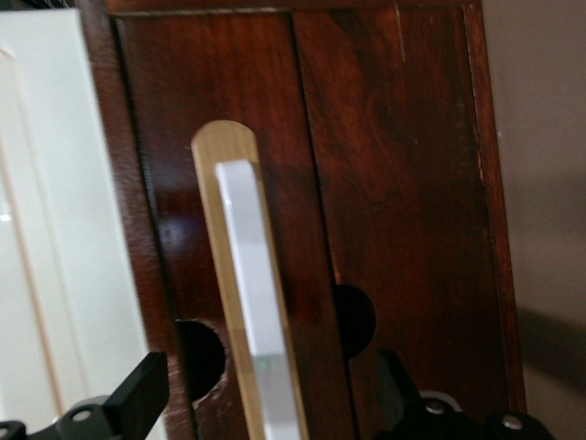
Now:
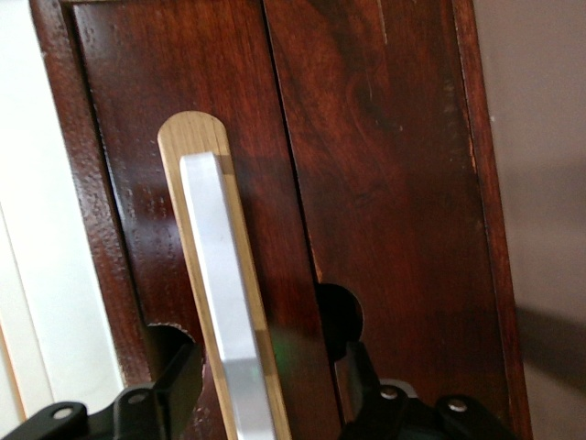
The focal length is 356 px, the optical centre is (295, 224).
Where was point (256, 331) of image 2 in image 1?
[284, 328]
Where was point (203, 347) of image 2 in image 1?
[227, 343]
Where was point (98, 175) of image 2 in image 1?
[136, 178]
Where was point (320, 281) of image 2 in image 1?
[337, 283]
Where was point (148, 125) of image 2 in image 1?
[183, 132]
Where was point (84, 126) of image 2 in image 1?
[125, 131]
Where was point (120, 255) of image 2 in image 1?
[154, 254]
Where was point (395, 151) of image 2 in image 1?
[410, 162]
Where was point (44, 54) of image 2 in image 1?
[91, 64]
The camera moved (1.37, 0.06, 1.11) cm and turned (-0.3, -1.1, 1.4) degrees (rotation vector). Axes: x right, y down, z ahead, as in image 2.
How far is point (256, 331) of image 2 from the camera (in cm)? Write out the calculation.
In image 1: (284, 328)
Lens distortion: small
Corrected for the turn = (284, 328) rotated by (0.3, 1.1, -1.4) degrees = (293, 326)
Disparity in x = 293 − 256 = 37 px
Pixels from centre = 293 − 295 = -2 px
Depth = (focal length × move right − pixels from centre × move ahead) / disparity = (356 × 1.37 − (-2) × 1.11) / 37 = (487.72 − (-2.22)) / 37 = 489.94 / 37 = 13.2 cm
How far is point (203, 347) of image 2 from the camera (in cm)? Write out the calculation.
In image 1: (227, 343)
Lens distortion: small
Corrected for the turn = (227, 343) rotated by (0.3, 1.1, -1.4) degrees = (237, 342)
Disparity in x = 237 − 203 = 34 px
Pixels from centre = 237 − 295 = -58 px
Depth = (focal length × move right − pixels from centre × move ahead) / disparity = (356 × 1.37 − (-58) × 1.11) / 34 = (487.72 − (-64.38)) / 34 = 552.1 / 34 = 16.2 cm
